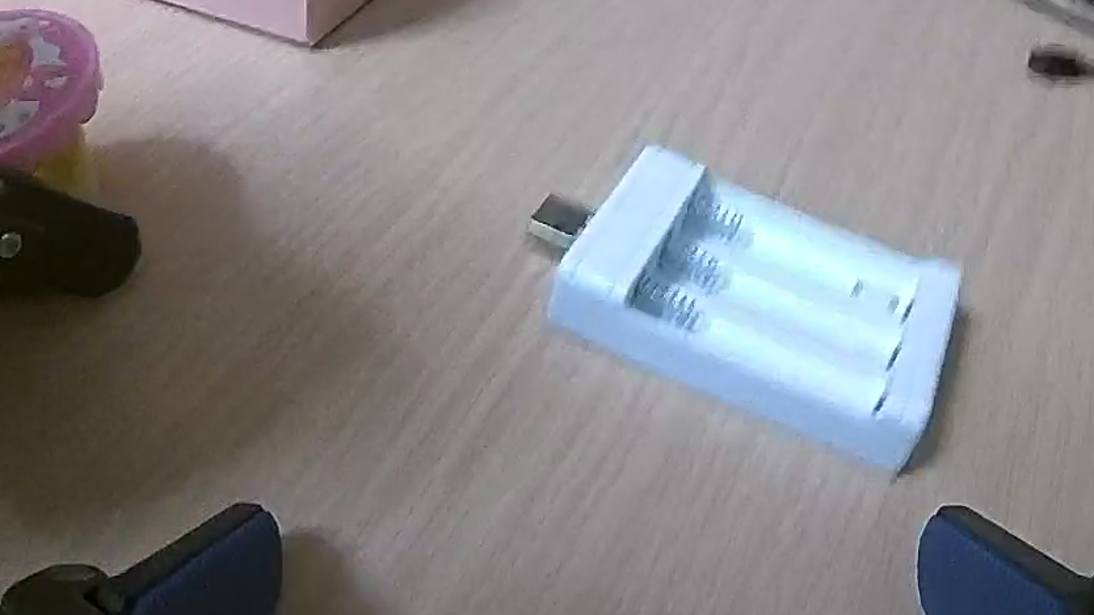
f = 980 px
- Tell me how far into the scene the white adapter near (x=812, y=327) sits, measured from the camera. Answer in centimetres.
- Looks like 19.9 cm.
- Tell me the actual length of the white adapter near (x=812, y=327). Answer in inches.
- My estimate is 3.6 in.
